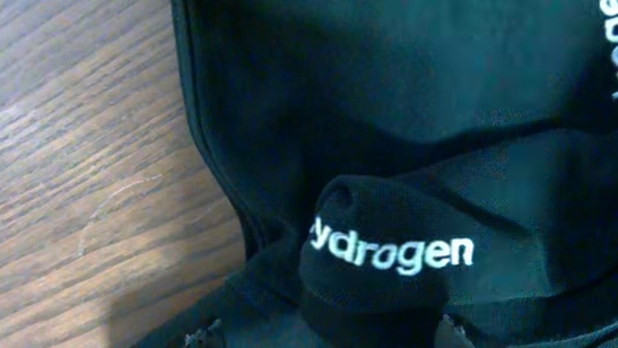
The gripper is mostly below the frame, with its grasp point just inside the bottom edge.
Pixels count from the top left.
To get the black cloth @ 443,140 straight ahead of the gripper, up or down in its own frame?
The gripper should go up.
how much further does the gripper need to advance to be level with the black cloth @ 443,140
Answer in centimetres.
5.1 centimetres from the fingertips.
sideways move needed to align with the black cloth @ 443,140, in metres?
Something like 0.039 metres right.
